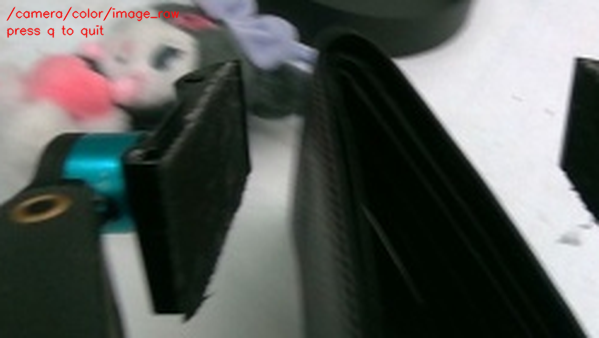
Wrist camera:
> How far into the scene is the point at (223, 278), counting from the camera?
205mm.
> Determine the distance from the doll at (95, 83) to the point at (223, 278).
84mm.
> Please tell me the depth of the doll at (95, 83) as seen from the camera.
192mm.
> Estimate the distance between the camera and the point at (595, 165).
100mm.
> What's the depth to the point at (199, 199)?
88mm.
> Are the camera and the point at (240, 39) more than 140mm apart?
Yes.
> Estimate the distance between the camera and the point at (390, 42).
276mm.
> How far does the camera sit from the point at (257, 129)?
249mm.
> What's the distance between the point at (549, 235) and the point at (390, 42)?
127mm.
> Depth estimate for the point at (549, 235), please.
225mm.
